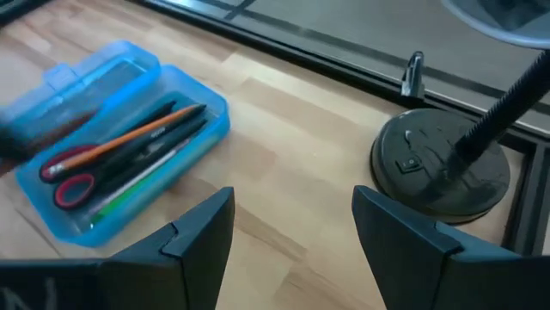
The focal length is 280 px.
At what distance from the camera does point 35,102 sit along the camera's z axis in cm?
40.3

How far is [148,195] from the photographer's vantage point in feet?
0.96

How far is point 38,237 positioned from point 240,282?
223mm

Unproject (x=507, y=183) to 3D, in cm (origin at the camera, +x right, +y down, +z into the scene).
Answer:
(21.7, 2.8, 25.7)

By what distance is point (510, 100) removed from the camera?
0.22 metres

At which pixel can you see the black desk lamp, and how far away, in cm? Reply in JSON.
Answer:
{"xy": [443, 168], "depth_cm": 26.9}

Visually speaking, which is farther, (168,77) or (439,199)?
(168,77)

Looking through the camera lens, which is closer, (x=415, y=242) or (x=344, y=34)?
(x=415, y=242)

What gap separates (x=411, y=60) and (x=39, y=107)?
0.52 meters

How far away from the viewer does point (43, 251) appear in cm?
28.4

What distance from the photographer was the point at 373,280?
0.25 metres

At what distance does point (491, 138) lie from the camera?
0.25 m

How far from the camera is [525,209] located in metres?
0.25

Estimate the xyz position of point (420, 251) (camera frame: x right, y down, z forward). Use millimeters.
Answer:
(36, 24, 68)

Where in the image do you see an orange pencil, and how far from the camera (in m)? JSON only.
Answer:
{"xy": [131, 137], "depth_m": 0.332}

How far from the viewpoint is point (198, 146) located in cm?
31.2

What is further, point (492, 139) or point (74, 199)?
point (74, 199)

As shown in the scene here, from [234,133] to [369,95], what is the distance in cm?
18.1

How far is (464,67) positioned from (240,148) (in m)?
1.62
